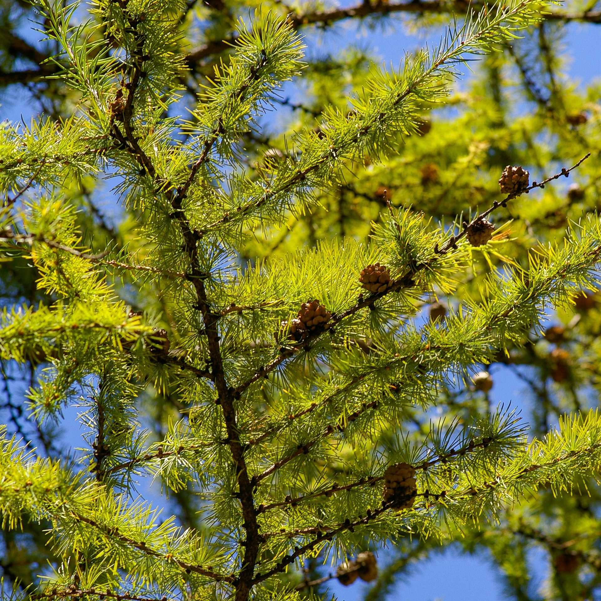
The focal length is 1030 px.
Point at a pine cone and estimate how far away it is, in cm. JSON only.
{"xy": [399, 485], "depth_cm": 65.3}
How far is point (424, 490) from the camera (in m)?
0.69
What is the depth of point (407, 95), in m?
0.66
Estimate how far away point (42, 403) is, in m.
0.61
